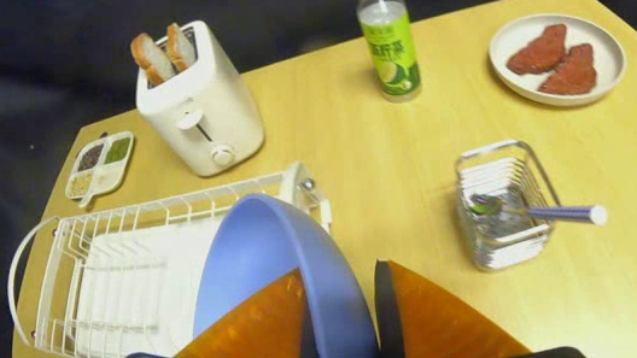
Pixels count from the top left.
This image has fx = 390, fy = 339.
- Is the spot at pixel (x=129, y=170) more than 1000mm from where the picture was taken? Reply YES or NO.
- NO
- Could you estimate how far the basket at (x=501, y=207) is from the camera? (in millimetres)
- 386mm
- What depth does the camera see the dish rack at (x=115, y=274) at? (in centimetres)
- 50.0cm
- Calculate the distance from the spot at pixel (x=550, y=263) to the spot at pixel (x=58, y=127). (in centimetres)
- 105.6cm
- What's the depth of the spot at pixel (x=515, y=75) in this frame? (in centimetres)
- 49.1cm
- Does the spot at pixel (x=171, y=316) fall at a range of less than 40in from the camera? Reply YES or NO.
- YES
